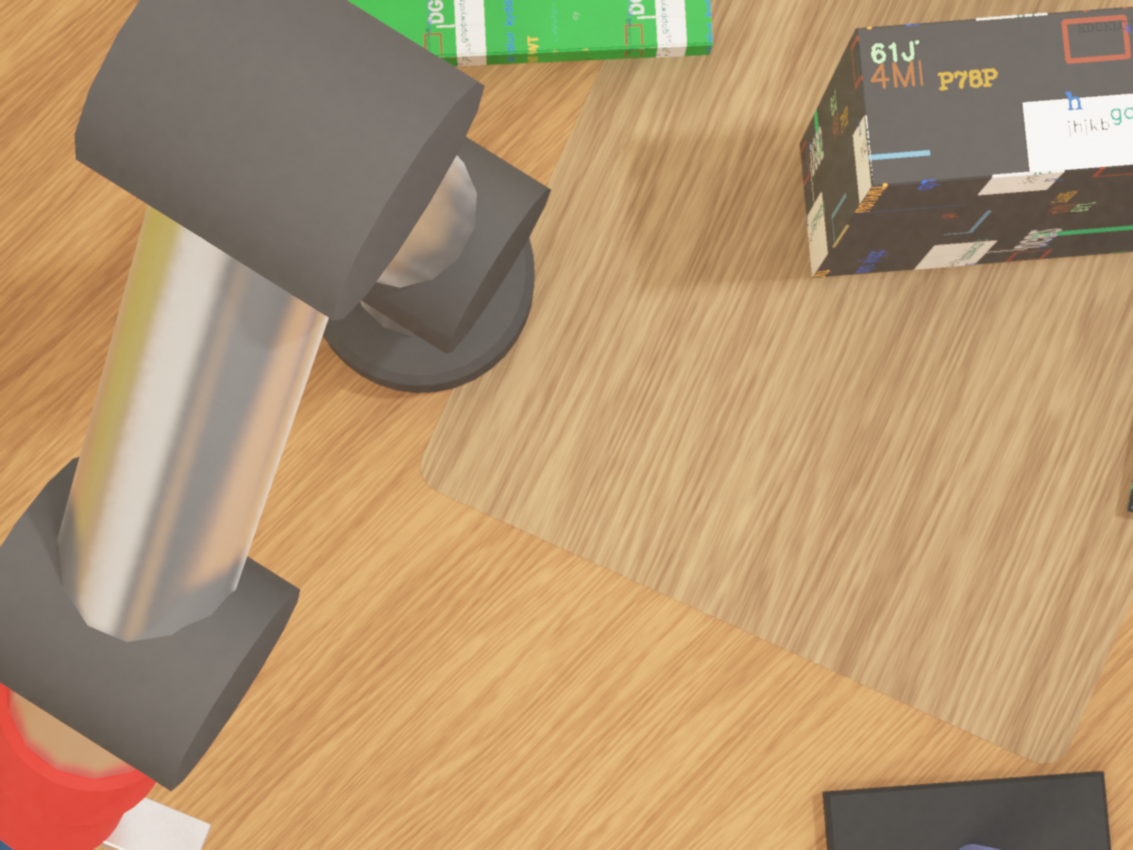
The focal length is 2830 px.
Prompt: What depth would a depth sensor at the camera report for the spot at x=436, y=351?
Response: approximately 4.0 feet

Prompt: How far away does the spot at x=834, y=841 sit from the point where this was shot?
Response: approximately 4.0 feet

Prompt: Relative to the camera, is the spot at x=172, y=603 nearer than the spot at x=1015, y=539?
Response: yes

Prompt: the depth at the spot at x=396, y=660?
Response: approximately 4.1 feet

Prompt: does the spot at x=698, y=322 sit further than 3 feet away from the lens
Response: yes

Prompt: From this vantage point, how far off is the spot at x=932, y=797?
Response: approximately 4.1 feet

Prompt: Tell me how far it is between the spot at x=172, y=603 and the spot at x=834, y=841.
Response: approximately 1.5 feet

